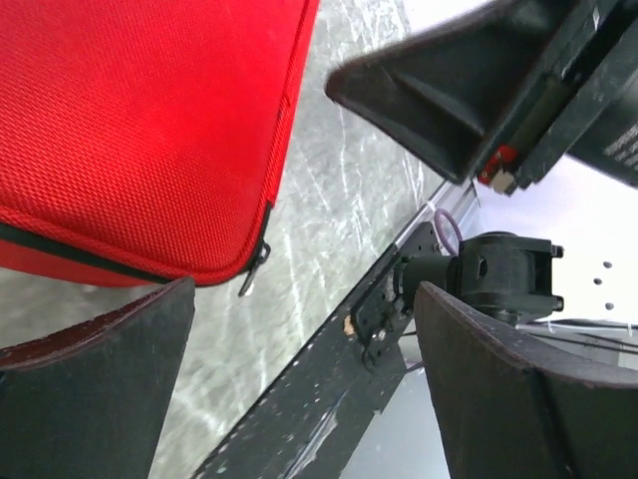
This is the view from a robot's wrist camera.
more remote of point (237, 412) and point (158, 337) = Point (237, 412).
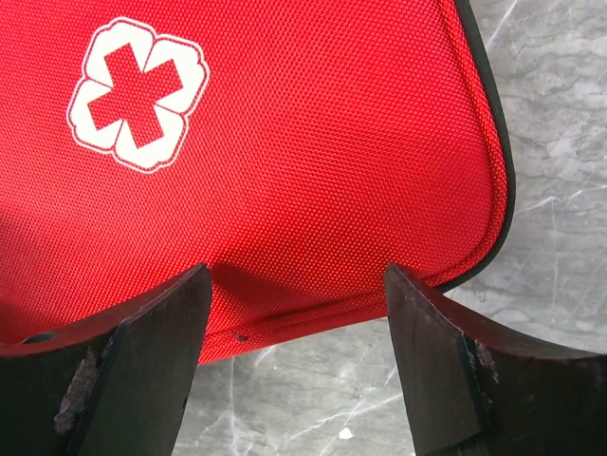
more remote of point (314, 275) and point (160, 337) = Point (314, 275).
